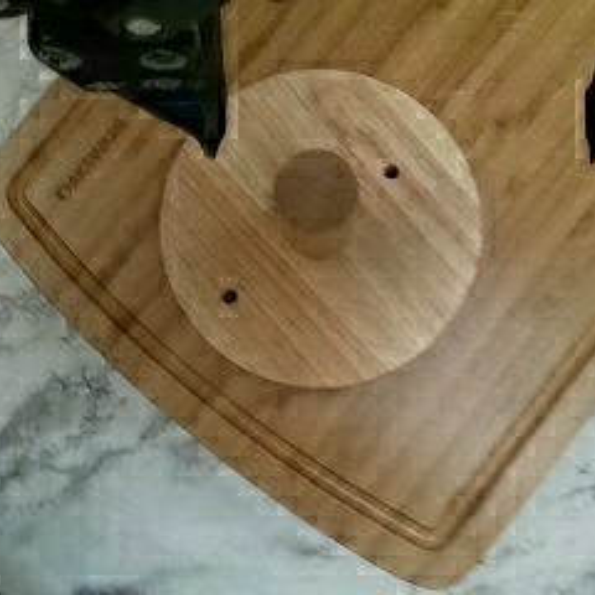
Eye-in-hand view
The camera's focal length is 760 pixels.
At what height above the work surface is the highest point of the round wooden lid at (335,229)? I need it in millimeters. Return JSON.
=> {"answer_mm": 112}
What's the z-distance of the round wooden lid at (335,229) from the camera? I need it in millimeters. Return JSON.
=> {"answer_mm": 272}
